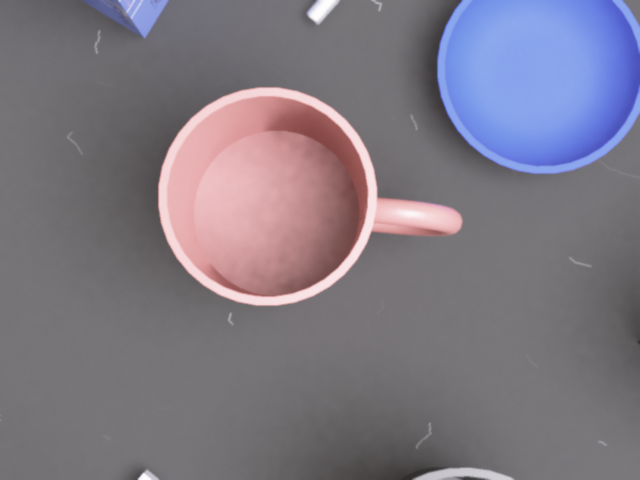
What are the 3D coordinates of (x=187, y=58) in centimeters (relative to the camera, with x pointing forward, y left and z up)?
(54.0, 6.0, 8.2)

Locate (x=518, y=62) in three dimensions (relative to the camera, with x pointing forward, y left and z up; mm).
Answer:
(536, -89, 80)

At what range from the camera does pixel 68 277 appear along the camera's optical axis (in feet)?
1.76

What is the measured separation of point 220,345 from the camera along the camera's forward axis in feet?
1.75

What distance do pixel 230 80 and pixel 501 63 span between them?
12.2 centimetres

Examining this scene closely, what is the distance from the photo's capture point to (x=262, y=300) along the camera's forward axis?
1.429 feet

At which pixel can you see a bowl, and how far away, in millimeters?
[541, 79], 536 millimeters

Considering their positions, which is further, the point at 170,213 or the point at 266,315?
the point at 266,315

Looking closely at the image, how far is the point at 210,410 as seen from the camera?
0.53 metres

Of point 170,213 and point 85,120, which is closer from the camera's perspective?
point 170,213

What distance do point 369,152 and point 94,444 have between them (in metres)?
0.18

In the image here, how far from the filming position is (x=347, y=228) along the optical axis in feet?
1.75

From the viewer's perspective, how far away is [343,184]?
533 mm

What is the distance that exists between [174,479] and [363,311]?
11.3cm

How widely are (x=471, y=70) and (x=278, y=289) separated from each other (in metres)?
0.13

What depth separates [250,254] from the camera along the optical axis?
0.53m

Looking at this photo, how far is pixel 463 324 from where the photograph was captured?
1.754 ft
